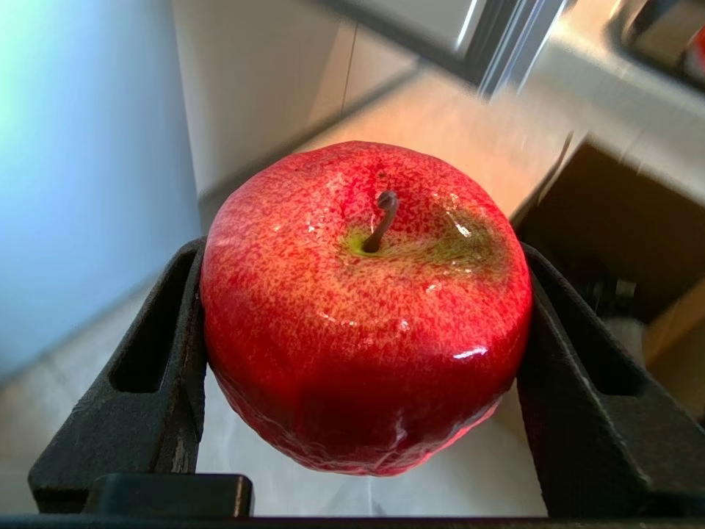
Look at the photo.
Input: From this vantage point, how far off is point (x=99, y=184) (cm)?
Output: 79.9 cm
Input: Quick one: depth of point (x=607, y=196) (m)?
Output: 1.051 m
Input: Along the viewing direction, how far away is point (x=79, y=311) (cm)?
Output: 94.8 cm
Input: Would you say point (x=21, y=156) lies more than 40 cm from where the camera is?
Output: yes
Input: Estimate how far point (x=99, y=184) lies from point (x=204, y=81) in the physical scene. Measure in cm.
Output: 29.5 cm
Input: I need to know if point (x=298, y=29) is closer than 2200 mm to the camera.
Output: yes
